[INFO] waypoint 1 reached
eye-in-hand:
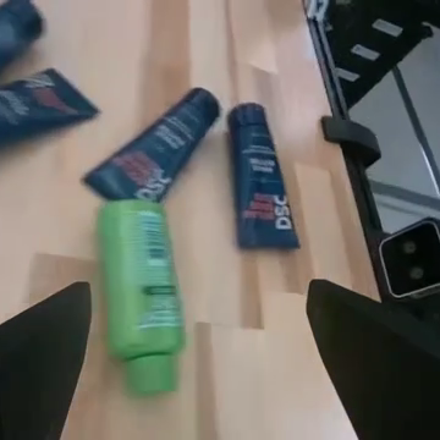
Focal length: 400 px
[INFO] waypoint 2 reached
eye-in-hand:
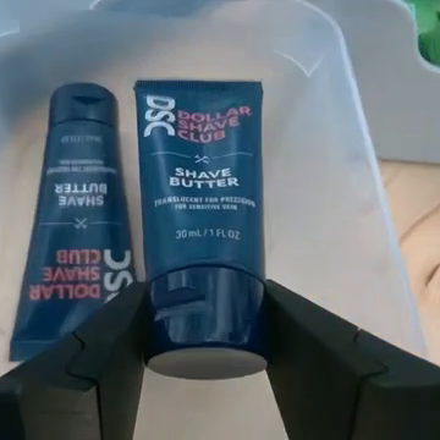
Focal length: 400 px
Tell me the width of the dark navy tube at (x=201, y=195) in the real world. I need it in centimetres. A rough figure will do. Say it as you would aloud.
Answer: Three centimetres
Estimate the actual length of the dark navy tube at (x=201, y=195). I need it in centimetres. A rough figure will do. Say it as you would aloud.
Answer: Eight centimetres
